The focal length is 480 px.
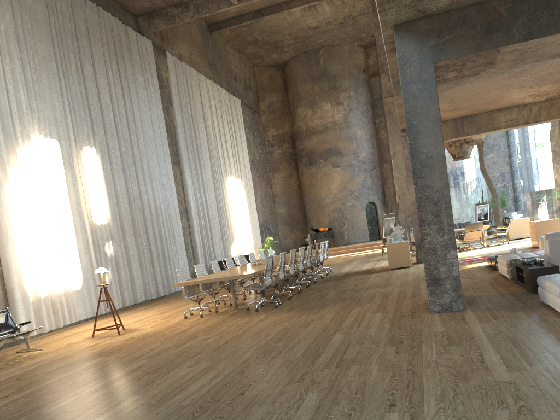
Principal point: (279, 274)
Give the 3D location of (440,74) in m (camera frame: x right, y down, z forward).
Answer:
(2.26, -2.82, 6.76)

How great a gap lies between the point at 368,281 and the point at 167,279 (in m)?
7.15

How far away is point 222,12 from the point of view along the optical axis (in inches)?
838

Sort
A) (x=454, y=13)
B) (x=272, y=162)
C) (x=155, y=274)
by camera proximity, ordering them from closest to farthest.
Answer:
(x=454, y=13), (x=155, y=274), (x=272, y=162)

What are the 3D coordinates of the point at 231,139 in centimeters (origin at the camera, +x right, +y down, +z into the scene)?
(-232, -643, 2276)

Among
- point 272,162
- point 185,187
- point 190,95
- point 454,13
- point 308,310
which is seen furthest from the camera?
point 272,162

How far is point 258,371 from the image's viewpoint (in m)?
4.99

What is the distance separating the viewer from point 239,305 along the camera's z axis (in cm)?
1048

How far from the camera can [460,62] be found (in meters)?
6.33

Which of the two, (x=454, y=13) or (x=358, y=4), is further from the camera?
(x=358, y=4)

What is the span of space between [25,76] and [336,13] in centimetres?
1693

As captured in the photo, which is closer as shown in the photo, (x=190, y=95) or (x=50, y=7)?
(x=50, y=7)

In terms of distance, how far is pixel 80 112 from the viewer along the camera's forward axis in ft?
40.8

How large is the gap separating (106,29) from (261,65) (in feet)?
52.0

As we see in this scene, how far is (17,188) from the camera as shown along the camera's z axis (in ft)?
33.4

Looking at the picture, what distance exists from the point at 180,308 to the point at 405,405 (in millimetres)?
8920

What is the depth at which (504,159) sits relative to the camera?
1886 centimetres

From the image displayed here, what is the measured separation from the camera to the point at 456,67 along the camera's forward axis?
21.5 ft

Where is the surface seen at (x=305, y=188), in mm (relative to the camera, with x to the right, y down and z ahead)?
(1544, -5225, 29184)

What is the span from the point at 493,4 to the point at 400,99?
430 centimetres

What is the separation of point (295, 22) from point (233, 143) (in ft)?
22.0

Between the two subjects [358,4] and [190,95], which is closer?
[190,95]

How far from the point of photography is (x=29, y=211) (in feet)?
34.2
